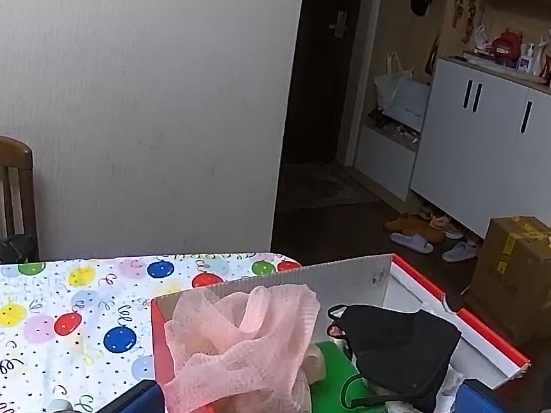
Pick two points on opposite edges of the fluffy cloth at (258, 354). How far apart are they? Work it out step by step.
Actual span ≈ 11.2 cm
Endpoints: (172, 357), (320, 352)
Span in the image = √((320 − 172)² + (357 − 352)²) = 148 px
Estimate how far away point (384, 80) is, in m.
2.88
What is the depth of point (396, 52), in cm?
285.5
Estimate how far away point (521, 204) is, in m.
1.99
